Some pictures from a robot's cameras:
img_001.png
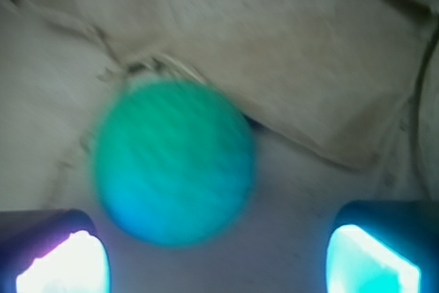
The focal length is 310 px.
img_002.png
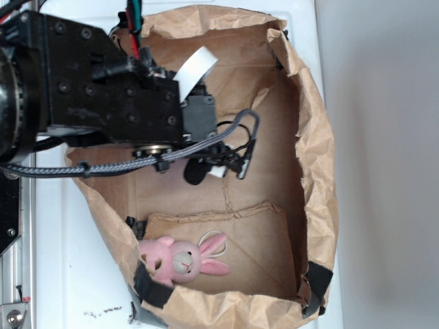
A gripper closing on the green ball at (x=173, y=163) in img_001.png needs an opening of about 3.5 cm.
